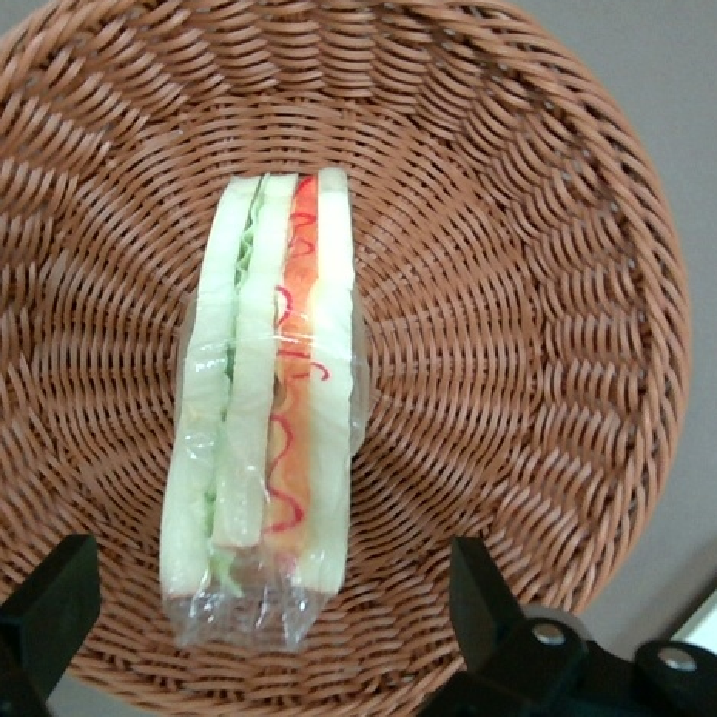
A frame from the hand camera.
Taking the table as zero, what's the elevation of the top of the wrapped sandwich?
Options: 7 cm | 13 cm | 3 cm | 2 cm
13 cm
